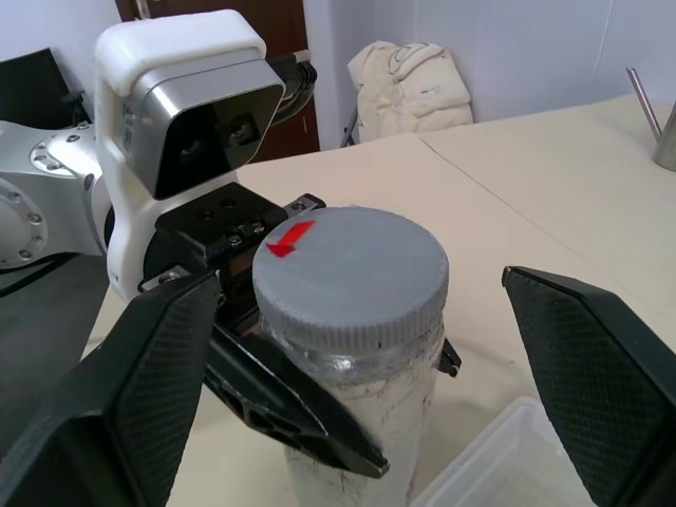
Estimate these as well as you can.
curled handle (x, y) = No curled handle visible
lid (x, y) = (351, 276)
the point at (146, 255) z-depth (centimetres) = 15.3
